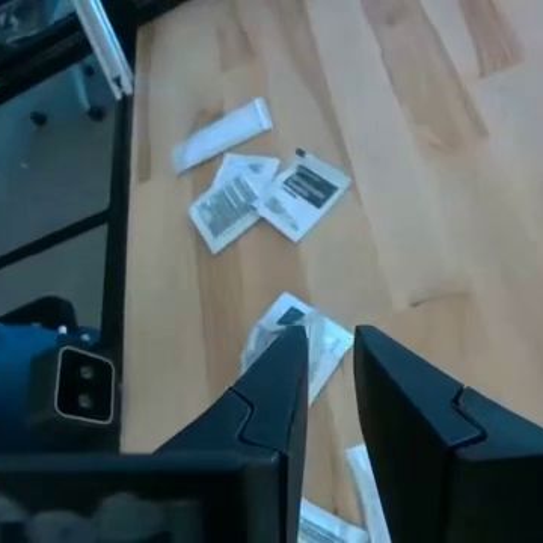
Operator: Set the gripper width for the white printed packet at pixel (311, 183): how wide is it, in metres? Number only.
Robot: 0.057
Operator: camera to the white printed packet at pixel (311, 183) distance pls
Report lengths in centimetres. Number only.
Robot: 33.7
